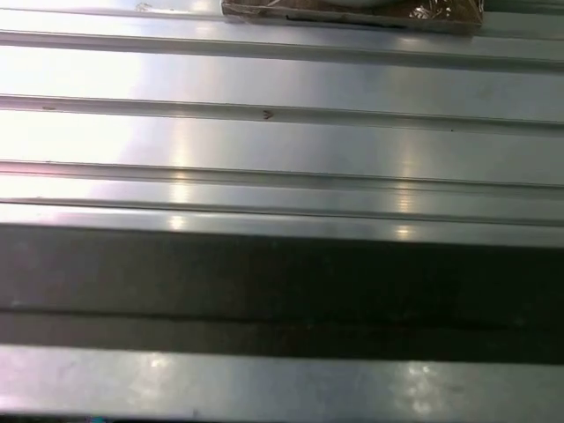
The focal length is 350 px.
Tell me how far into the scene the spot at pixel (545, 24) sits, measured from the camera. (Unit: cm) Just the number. 22.3
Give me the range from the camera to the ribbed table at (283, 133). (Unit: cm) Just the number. 21.6
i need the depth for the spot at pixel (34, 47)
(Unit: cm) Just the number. 21.4
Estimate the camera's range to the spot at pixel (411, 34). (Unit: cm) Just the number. 21.9
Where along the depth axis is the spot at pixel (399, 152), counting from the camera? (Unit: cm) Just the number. 21.7
